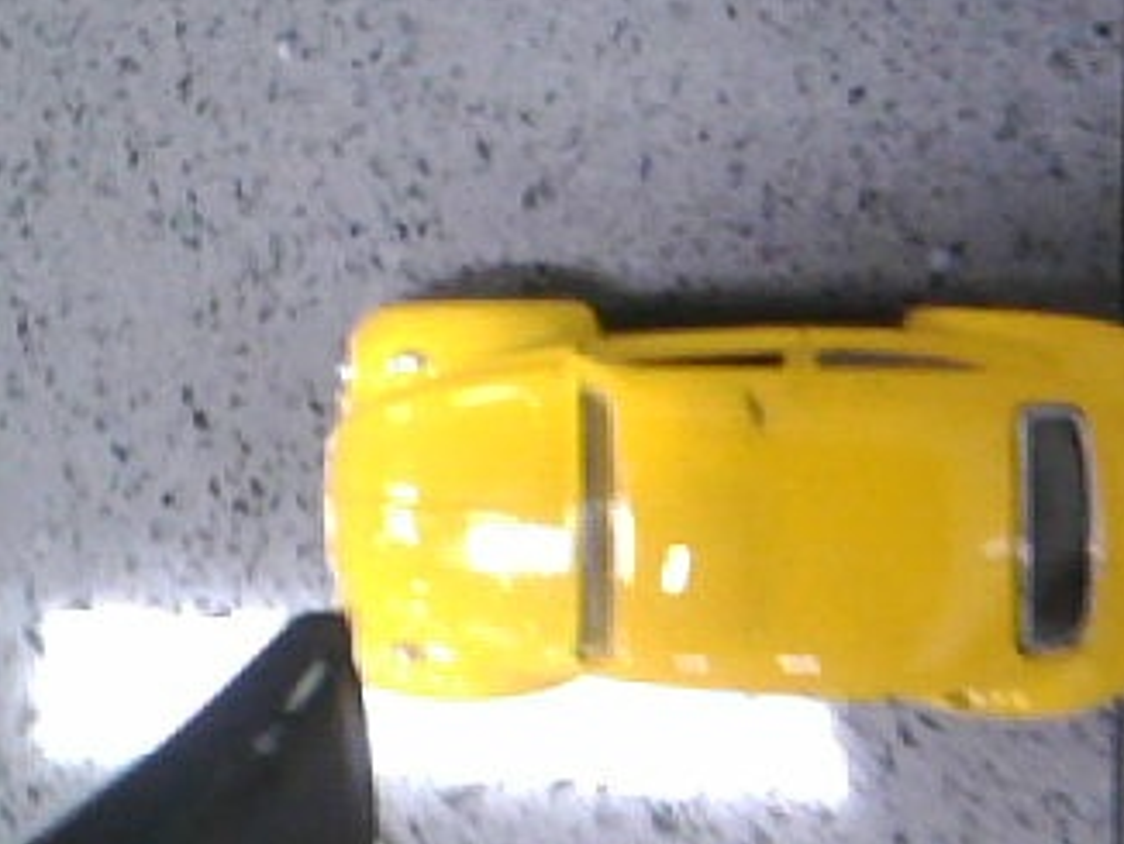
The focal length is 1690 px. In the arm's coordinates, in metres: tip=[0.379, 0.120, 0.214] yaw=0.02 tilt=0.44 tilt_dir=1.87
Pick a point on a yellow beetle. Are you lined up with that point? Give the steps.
Yellow beetle: at (946, 504)
Spot straight below the gripper: (871, 596)
Error right in the image ≈ 0.008 m
Error up in the image ≈ 0.010 m
Image right, in the arm's axes = (cos(yaw), sin(yaw)) = (cos(0.02), sin(0.02)) = (1.000, 0.020)
Image up, in the arm's axes = (-sin(yaw), cos(yaw)) = (-0.020, 1.000)
Move = error right × image right + error up × image up = 0.008 × (1.000, 0.020) + 0.010 × (-0.020, 1.000) = (0.008, 0.010) m
Target = tip + move = (0.379, 0.120) + (0.008, 0.010) = (0.387, 0.130) m
Distance to move = √(0.008² + 0.010²) = 0.013 m
Lined up (within 0.02 m)? 0.013 < 0.02, so yes
